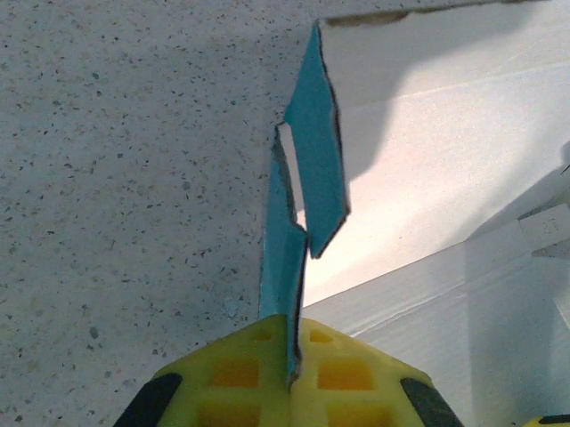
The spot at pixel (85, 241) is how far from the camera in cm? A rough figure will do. The depth is 17 centimeters.
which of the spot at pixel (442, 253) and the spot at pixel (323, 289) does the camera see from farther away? That would be the spot at pixel (442, 253).
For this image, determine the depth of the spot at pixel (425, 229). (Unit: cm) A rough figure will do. 19 centimeters, roughly.
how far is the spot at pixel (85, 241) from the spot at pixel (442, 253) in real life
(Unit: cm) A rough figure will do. About 21 centimeters apart.
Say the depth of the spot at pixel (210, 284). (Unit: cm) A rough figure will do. 18 centimeters from the camera.
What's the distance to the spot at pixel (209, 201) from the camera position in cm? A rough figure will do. The depth is 19 centimeters.
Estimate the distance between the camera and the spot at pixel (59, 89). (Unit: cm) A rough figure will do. Somewhere near 19 centimeters.
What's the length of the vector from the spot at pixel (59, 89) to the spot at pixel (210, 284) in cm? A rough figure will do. Close to 14 centimeters.
